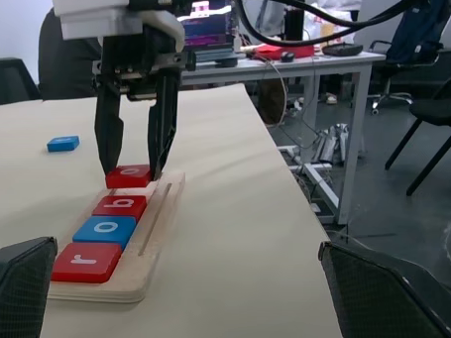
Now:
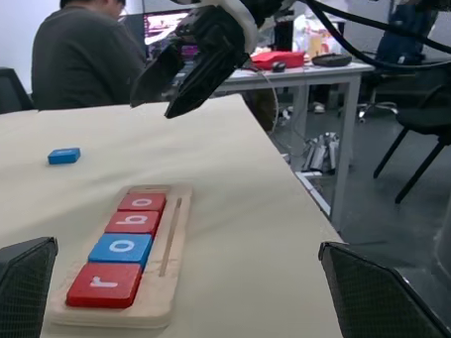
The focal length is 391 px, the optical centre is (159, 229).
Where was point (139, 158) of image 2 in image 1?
[135, 145]
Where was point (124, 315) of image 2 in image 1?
[100, 289]
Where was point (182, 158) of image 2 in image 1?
[178, 145]
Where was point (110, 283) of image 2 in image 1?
[90, 261]
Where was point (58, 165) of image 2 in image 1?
[57, 152]
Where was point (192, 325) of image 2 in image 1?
[165, 300]
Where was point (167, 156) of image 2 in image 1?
hidden
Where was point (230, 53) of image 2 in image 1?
moved
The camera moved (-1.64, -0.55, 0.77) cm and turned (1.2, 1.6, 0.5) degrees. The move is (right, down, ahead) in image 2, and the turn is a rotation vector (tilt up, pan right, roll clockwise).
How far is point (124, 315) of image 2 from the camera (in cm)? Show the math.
Same point in image 1: (100, 289)
Lens distortion: small
Corrected for the turn = (100, 289) rotated by (-1.2, -1.6, -0.5) degrees = (89, 298)
Disparity in x = 89 - 124 = -35 px
Pixels from centre = 89 - 159 = -70 px
Depth = (focal length * move right - pixels from centre * move ahead) / disparity = (391 * (-1.64) - (-70) * 0.77) / (-35) = (-641.24 - (-53.9)) / (-35) = -587.34 / (-35) = 16.8 cm
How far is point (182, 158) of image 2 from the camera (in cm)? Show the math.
Same point in image 1: (178, 145)
Lens distortion: small
Corrected for the turn = (178, 145) rotated by (-1.2, -1.6, -0.5) degrees = (166, 153)
Disparity in x = 166 - 182 = -16 px
Pixels from centre = 166 - 159 = 7 px
Depth = (focal length * move right - pixels from centre * move ahead) / disparity = (391 * (-1.64) - 7 * 0.77) / (-16) = (-641.24 - 5.39) / (-16) = -646.63 / (-16) = 40.4 cm
